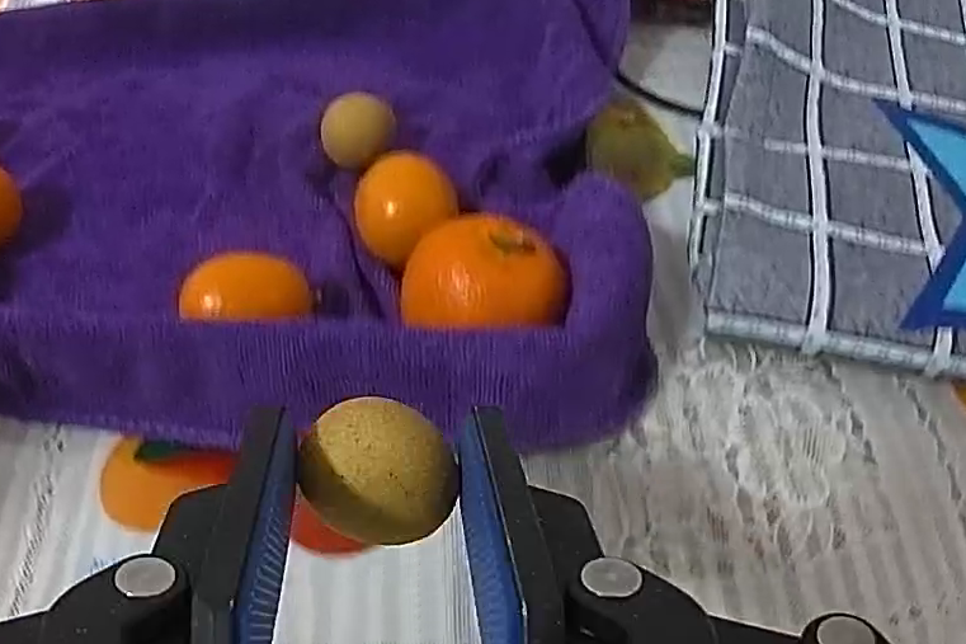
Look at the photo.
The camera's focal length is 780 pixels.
Input: To shove the purple towel near column 154, row 131 toward the middle of the image, which side of it do you press on, left or right?
Output: left
Input: If someone blew on the purple towel near column 154, row 131 from the side facing away from the middle of the photo, which way would it drift in the image, right or left?
Output: right
